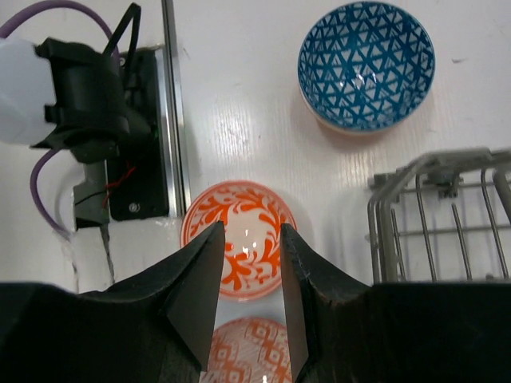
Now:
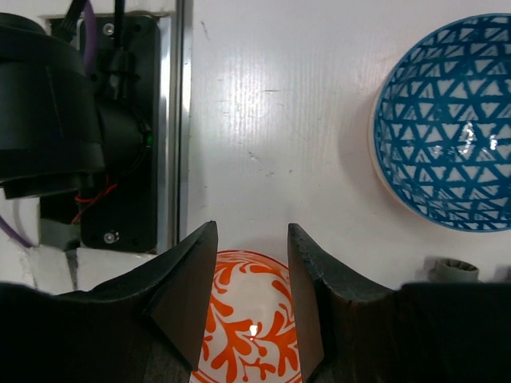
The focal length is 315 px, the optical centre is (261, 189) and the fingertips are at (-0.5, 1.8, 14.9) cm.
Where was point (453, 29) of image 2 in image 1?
[333, 14]
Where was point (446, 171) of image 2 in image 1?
[361, 108]
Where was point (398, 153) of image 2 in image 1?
[325, 101]
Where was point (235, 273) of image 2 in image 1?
[230, 214]
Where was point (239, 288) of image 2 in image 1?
[236, 227]
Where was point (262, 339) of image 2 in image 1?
[258, 262]
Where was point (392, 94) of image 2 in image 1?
[309, 61]
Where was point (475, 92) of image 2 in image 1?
[366, 55]
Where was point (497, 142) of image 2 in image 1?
[388, 83]
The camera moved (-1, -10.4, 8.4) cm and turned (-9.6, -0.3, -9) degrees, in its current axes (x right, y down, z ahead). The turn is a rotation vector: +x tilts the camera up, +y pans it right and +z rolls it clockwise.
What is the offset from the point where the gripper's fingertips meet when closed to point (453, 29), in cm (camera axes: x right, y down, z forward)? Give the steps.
In image 1: (333, 14)
Lens distortion: small
With the camera's turn undone = (333, 14) rotated by (9.6, 0.3, 9) degrees = (377, -47)
Shift in x = 377 - 453 = -76 px
Pixels from centre = 377 - 261 = 116 px
Depth = (focal length × move right - pixels from centre × move ahead) / shift = (315 × (-1) - 116 × 8.4) / (-76) = (-315 - 974.4) / (-76) = -1289.4 / (-76) = 17.0 cm
Right of the camera ≈ 10.5 cm
Down from the camera ≈ -8.8 cm
From the fingertips = (right, down, depth) - fingertips = (10.5, -8.8, 17.0) - (-0.5, 1.8, 14.9) = (11.0, -10.6, 2.1) cm
Would closing now pinch that exact spot? no
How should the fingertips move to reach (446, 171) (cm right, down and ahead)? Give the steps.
In image 1: (361, 108)
Lens distortion: small
With the camera's turn undone = (361, 108) rotated by (9.6, 0.3, 9) degrees = (385, 67)
Shift in y = 67 - 171 = -104 px
Pixels from centre = 67 - 189 = -122 px
Depth = (focal length × move down - pixels from centre × move ahead) / shift = (315 × (-10.4) - (-122) × 8.4) / (-104) = (-3276 - (-1024.8)) / (-104) = -2251.2 / (-104) = 21.6 cm
Right of the camera ≈ 12.8 cm
Down from the camera ≈ -1.3 cm
From the fingertips = (right, down, depth) - fingertips = (12.8, -1.3, 21.6) - (-0.5, 1.8, 14.9) = (13.3, -3.1, 6.7) cm
Would closing now pinch that exact spot? no
